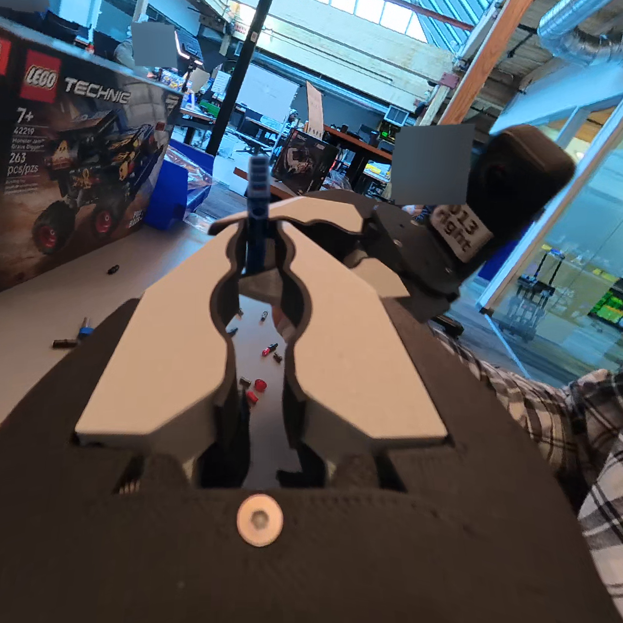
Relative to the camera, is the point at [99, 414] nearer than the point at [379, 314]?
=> yes
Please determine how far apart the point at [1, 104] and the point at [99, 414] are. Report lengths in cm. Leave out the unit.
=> 24.7
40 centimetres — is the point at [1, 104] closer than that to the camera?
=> yes
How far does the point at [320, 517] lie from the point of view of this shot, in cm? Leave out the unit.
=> 5.4
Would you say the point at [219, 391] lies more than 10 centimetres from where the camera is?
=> no
